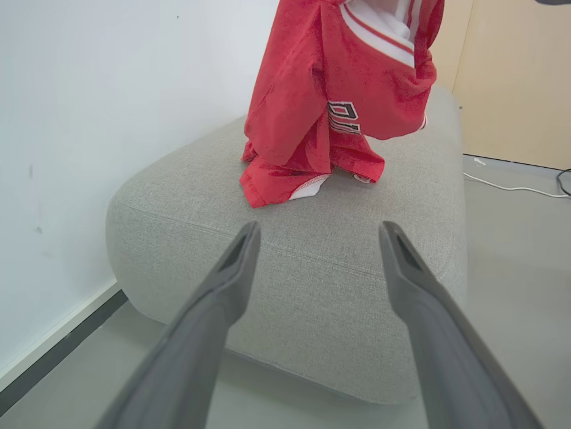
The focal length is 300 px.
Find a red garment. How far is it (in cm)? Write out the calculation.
Position in the image: (345, 76)
Endpoints: (254, 86), (425, 105)
Apparent size = sqrt((425 - 254)^2 + (105 - 86)^2) = 172 px
Real size: about 17.7 cm
Depth = focal length * real size / apparent size = 300 * 17.7 / 172 = 30.9 cm
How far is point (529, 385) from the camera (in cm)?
54.6
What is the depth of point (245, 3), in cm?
81.4
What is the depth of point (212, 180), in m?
0.448
